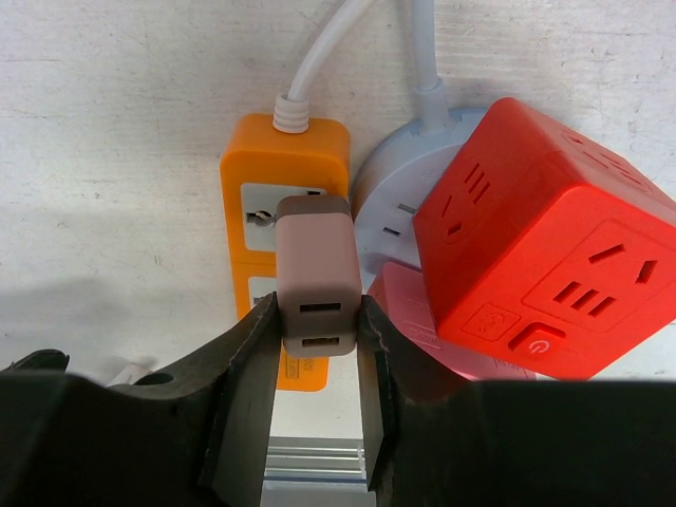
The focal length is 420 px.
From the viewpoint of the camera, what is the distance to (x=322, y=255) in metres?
0.129

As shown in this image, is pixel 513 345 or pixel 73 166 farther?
pixel 73 166

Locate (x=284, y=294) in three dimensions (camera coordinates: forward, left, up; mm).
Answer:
(123, 16, -10)

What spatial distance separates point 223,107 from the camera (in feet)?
0.555

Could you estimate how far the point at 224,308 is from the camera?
0.251 m

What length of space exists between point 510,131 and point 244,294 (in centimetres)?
13.4

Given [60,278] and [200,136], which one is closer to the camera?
[200,136]

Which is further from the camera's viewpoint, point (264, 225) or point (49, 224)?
point (49, 224)

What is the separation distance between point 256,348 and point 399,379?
39mm

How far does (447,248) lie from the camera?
131 millimetres

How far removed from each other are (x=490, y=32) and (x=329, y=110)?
66 mm

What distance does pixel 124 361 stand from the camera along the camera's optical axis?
293 mm

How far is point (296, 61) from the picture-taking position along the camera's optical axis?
0.157 metres

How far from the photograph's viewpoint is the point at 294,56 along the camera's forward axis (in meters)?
0.156

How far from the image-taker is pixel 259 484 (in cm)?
9.6

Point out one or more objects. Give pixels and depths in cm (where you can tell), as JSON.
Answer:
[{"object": "pale blue round socket", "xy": [395, 190], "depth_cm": 16.0}, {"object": "beige-pink USB charger plug", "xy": [313, 263], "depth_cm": 12.7}, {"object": "red cube socket", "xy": [540, 254], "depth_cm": 10.3}, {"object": "pink socket block", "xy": [421, 316]}]

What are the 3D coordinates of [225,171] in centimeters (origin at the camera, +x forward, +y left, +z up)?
(15.4, 4.2, 3.3)

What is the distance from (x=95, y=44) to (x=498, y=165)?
0.153 metres
